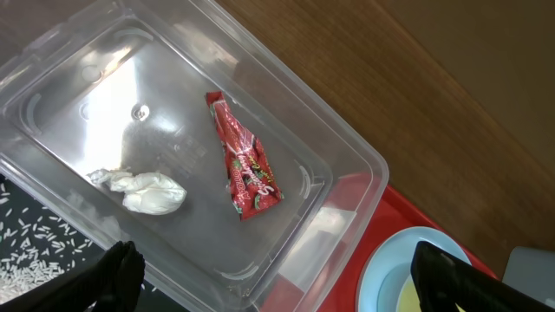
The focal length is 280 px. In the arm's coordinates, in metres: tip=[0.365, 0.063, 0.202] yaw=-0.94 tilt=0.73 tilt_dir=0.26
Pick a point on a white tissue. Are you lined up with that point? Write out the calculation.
White tissue: at (154, 194)
Spot straight below the gripper: (214, 229)
Gap right in the picture ~ -0.056 m
Gap up in the picture ~ 0.031 m
Picture right, in the arm's axes = (cos(yaw), sin(yaw)) = (cos(-0.94), sin(-0.94)) = (0.590, -0.808)
Picture up, in the arm's axes = (-sin(yaw), cos(yaw)) = (0.808, 0.590)
Move = gap right * picture right + gap up * picture up = -0.056 * (0.590, -0.808) + 0.031 * (0.808, 0.590) = (-0.008, 0.064) m
New position = tip + move = (0.365, 0.063) + (-0.008, 0.064) = (0.357, 0.127) m
Distance to move = sqrt((-0.008)**2 + 0.064**2) = 0.064 m
Lined up (within 0.02 m)? 0.064 >= 0.02, so no
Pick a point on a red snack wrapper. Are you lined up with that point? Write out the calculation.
Red snack wrapper: at (257, 194)
Spot straight below the gripper: (214, 229)
Gap right in the picture ~ 0.041 m
Gap up in the picture ~ 0.036 m
Picture right, in the arm's axes = (cos(yaw), sin(yaw)) = (cos(-0.94), sin(-0.94)) = (0.590, -0.808)
Picture up, in the arm's axes = (-sin(yaw), cos(yaw)) = (0.808, 0.590)
Move = gap right * picture right + gap up * picture up = 0.041 * (0.590, -0.808) + 0.036 * (0.808, 0.590) = (0.053, -0.012) m
New position = tip + move = (0.365, 0.063) + (0.053, -0.012) = (0.418, 0.051) m
Distance to move = sqrt(0.053**2 + (-0.012)**2) = 0.054 m
Lined up (within 0.02 m)? 0.054 >= 0.02, so no
